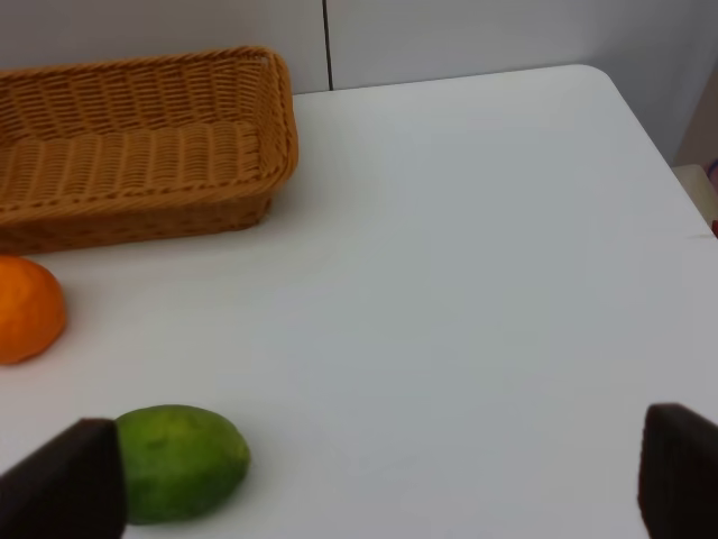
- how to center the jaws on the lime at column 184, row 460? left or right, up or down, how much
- Left 9.3 centimetres / down 14.6 centimetres.
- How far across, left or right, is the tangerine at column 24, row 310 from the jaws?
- Left 21.9 centimetres.
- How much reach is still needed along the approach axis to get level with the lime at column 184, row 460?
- Approx. 18.5 centimetres.
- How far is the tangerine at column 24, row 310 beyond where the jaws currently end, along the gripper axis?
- Approx. 29.8 centimetres.
